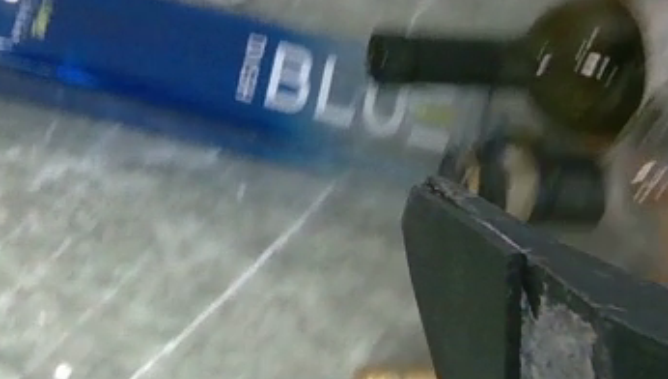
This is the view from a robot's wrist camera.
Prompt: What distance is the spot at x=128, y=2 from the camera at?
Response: 40.1 centimeters

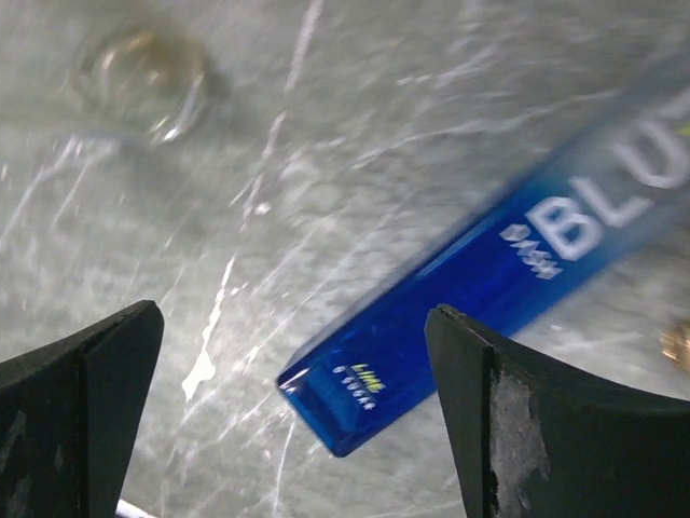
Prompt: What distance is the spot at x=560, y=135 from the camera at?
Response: 28.5 centimeters

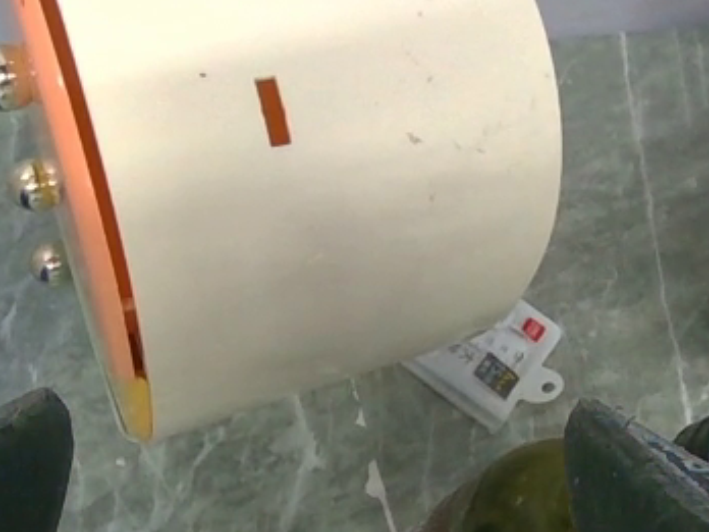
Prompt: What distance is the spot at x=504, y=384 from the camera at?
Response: 51.4 centimeters

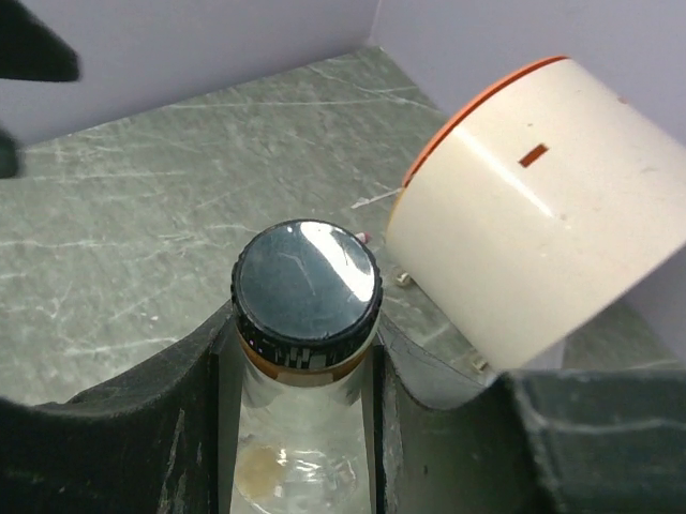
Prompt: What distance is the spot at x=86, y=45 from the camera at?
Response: 56.1 centimeters

